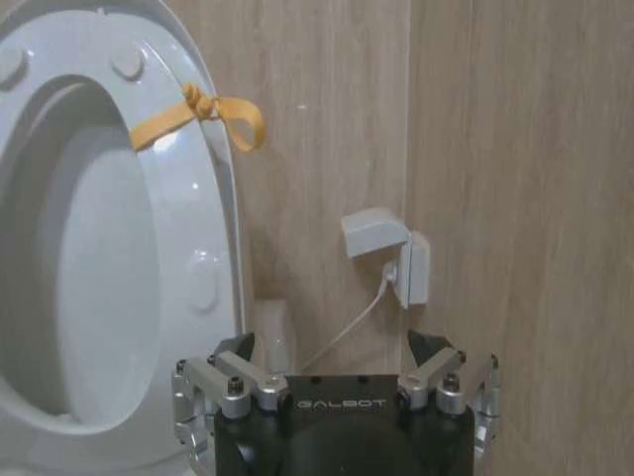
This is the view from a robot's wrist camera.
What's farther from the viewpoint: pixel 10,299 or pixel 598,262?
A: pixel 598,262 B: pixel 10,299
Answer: B: pixel 10,299
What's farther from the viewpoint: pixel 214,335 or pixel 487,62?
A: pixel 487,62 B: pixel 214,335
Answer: A: pixel 487,62
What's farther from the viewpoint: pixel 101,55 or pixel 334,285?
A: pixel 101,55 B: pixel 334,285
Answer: B: pixel 334,285
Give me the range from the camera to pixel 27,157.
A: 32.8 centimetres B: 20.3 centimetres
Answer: A: 32.8 centimetres
